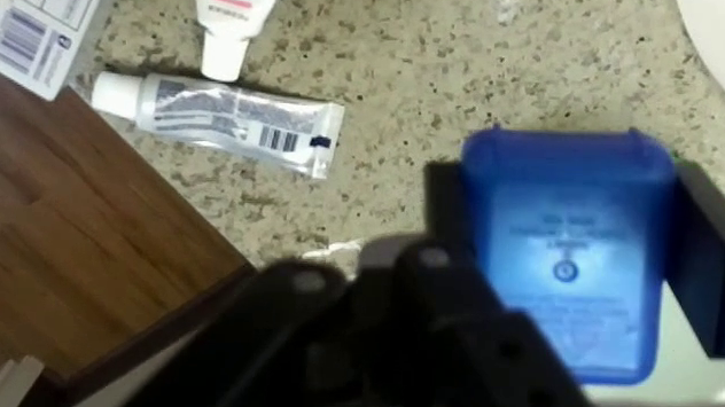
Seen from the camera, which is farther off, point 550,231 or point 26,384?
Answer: point 26,384
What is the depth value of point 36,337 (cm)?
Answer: 173.4 centimeters
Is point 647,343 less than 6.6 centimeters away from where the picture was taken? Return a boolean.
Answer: false
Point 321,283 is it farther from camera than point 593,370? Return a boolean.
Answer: false
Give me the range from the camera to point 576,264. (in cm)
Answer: 15.7 centimeters
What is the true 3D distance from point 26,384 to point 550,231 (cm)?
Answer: 181.4 centimeters
